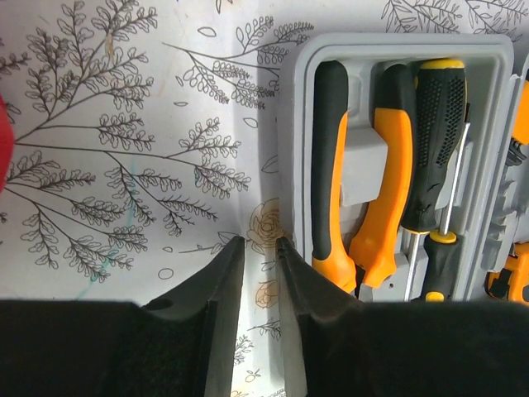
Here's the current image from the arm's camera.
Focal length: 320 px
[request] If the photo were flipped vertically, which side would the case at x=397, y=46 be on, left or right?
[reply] right
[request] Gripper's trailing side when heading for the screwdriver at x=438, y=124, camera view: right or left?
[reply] left
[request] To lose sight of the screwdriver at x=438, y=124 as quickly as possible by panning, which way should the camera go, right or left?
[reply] left
